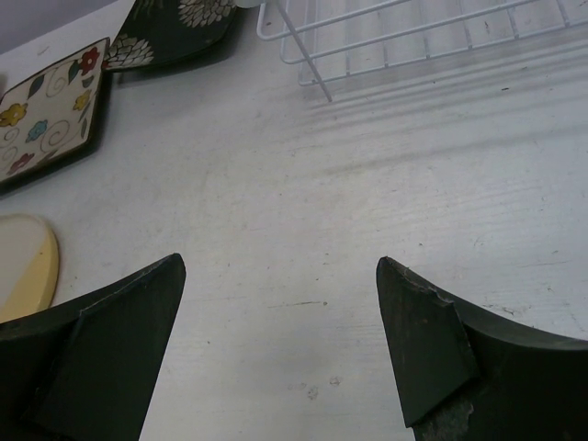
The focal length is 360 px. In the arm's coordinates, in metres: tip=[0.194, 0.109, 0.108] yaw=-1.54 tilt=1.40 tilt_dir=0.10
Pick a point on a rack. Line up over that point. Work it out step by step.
Rack: pixel (360, 45)
Going straight down, the gripper lands at: (343, 320)
Gap right in the image ≈ 0.036 m
Gap up in the image ≈ 0.228 m
Image right, in the arm's axes = (cos(yaw), sin(yaw)) = (cos(-1.54), sin(-1.54)) = (0.031, -1.000)
Image up, in the arm's axes = (-sin(yaw), cos(yaw)) = (1.000, 0.031)
Move = gap right * image right + gap up * image up = 0.036 * (0.031, -1.000) + 0.228 * (1.000, 0.031) = (0.229, -0.029) m
Target = tip + move = (0.194, 0.109) + (0.229, -0.029) = (0.423, 0.080) m
Length of the move = sqrt(0.229^2 + (-0.029)^2) = 0.231 m
Lined up already (within 0.02 m)? 0.231 >= 0.02, so no
